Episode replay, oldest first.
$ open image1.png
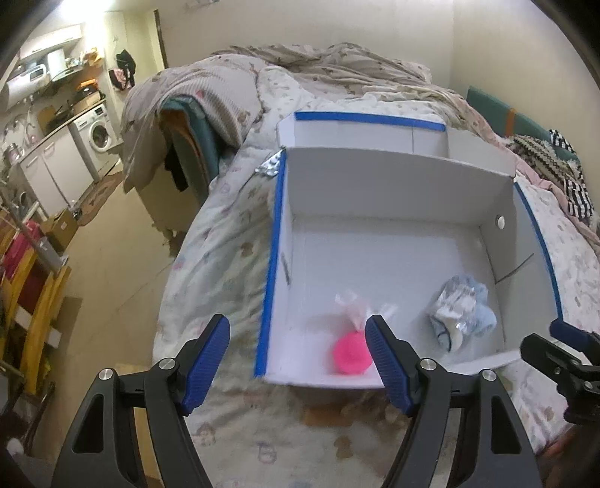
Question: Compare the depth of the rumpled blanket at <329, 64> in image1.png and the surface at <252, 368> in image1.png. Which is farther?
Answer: The rumpled blanket at <329, 64> in image1.png.

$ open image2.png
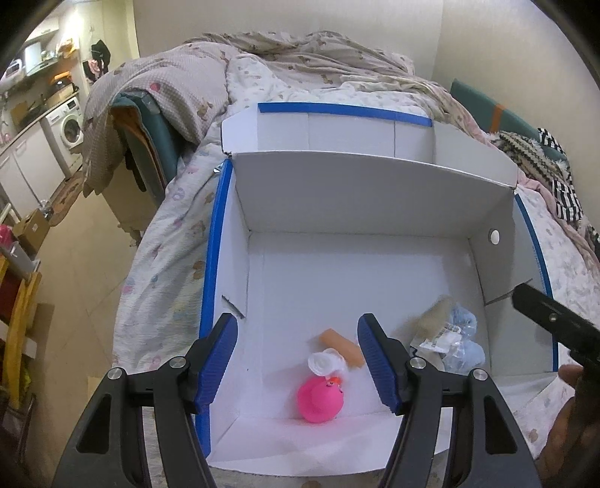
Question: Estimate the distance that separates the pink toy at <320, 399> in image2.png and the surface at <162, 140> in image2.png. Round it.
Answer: 20 in.

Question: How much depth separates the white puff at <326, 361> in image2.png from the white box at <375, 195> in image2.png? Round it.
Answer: 2 in.

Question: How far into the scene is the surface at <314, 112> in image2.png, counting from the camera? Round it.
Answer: 14 in.

